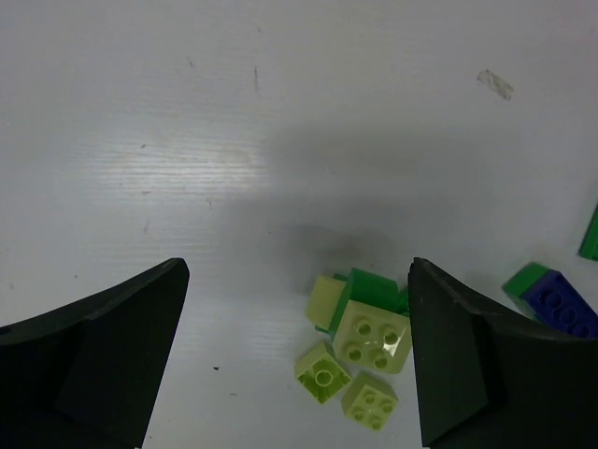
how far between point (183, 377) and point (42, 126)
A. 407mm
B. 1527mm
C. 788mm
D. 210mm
D

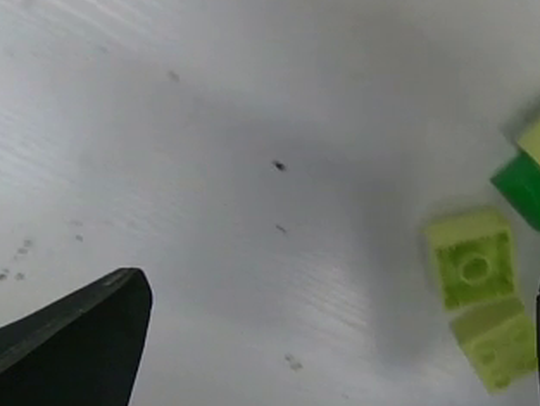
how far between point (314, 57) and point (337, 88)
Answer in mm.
14mm

